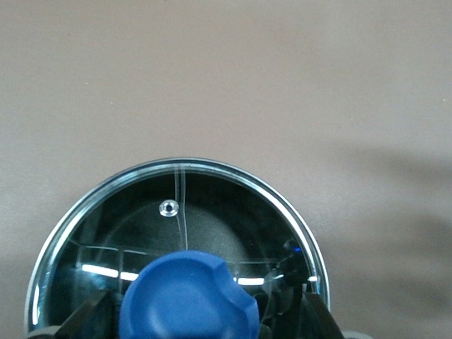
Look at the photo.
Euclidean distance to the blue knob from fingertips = 0.02 meters
